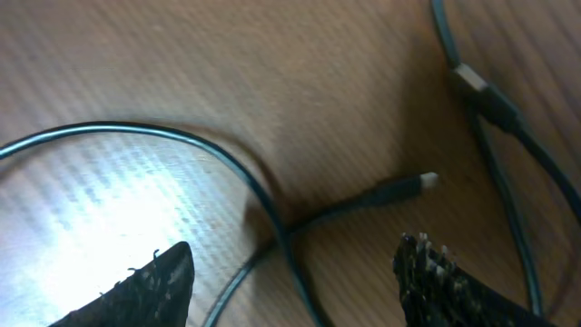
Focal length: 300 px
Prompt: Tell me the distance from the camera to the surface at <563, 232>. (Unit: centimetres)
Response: 13.9 cm

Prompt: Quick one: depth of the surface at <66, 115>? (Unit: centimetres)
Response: 12.7 cm

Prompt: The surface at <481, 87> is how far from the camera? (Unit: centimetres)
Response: 12.9 cm

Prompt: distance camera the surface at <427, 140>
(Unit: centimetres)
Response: 13.6 cm

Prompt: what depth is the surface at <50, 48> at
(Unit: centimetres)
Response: 12.7 cm

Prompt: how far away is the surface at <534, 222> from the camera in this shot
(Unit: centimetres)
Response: 13.9 cm

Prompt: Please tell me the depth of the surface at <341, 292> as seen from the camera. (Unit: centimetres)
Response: 13.4 cm

